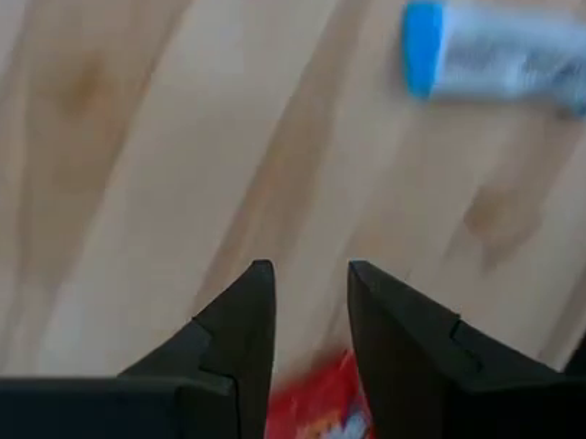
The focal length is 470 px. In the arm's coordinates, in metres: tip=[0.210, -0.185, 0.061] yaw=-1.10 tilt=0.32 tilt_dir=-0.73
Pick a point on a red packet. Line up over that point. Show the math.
Red packet: at (327, 422)
Spot straight below the gripper: (245, 210)
Gap right in the picture ≈ 0.032 m
Gap up in the picture ≈ -0.094 m
Picture right, in the arm's axes = (cos(yaw), sin(yaw)) = (cos(-1.10), sin(-1.10)) = (0.454, -0.891)
Picture up, in the arm's axes = (-sin(yaw), cos(yaw)) = (0.891, 0.454)
Move = gap right × picture right + gap up × picture up = 0.032 × (0.454, -0.891) + (-0.094) × (0.891, 0.454) = (-0.069, -0.071) m
Target = tip + move = (0.210, -0.185) + (-0.069, -0.071) = (0.141, -0.256) m
Length of the move = √((-0.069)² + (-0.071)²) = 0.099 m
Already lined up (within 0.02 m)? 0.099 ≥ 0.02, so no
